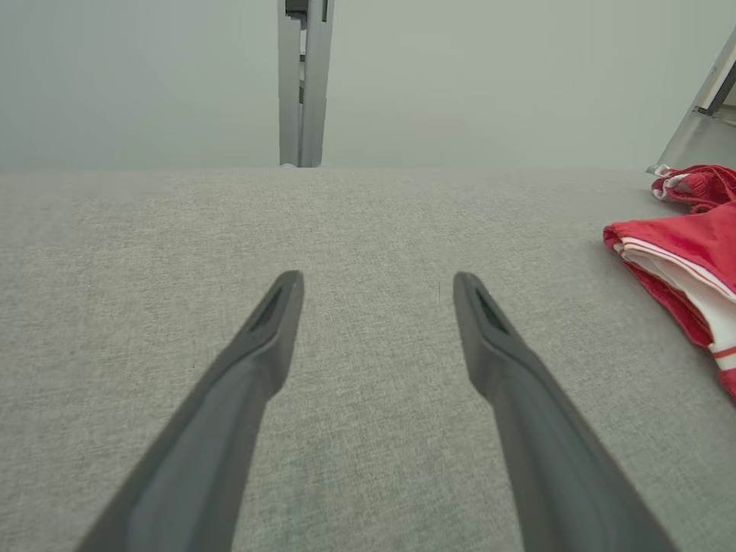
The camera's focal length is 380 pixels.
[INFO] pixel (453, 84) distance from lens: 659 millimeters.
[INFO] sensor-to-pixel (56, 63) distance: 456 millimeters.
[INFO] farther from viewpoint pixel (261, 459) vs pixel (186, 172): Pixel (186, 172).
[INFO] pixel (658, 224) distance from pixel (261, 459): 319 millimeters.
